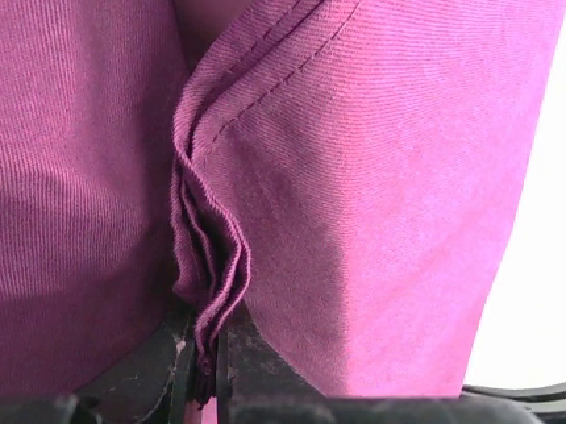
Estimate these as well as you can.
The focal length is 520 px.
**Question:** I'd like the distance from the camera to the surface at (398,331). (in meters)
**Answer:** 0.199 m.

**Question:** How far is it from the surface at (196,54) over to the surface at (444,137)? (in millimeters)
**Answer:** Approximately 76 mm.

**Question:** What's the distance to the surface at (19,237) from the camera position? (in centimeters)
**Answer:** It's 10.2 cm away.

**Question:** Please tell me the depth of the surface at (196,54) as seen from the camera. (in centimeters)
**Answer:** Approximately 12.6 cm.

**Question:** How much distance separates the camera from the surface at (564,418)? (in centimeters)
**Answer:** Approximately 29.4 cm.

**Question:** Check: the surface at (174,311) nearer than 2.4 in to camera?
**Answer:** no

